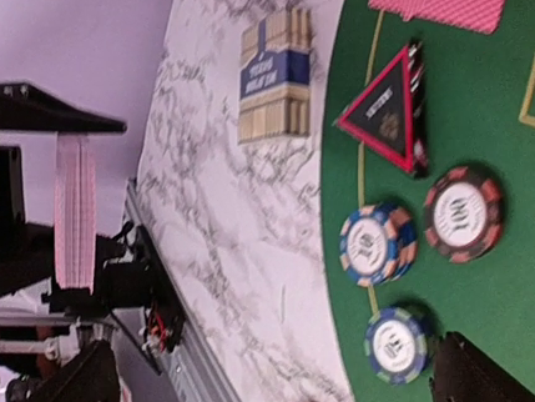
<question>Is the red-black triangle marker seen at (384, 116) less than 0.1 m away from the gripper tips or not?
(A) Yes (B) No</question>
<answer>B</answer>
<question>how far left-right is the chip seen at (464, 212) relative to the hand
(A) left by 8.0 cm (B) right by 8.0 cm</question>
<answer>B</answer>
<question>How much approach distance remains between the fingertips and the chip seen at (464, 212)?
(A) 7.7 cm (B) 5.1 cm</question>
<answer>A</answer>
